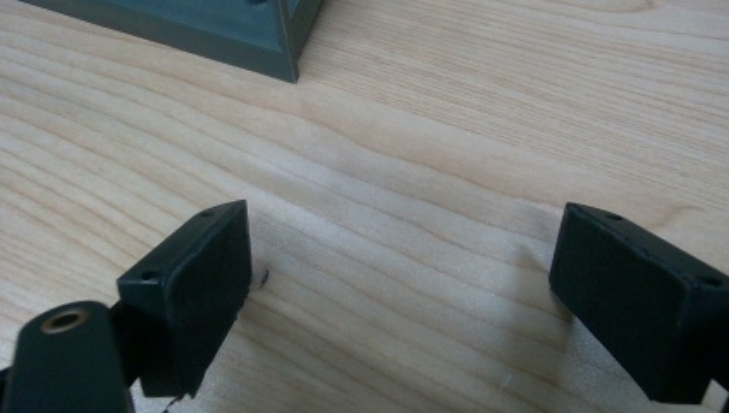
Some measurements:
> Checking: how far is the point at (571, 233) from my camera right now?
Its depth is about 8.2 cm.
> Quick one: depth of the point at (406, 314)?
It's 9.8 cm away.
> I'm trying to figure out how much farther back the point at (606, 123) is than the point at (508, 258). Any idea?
Something like 2.2 cm.
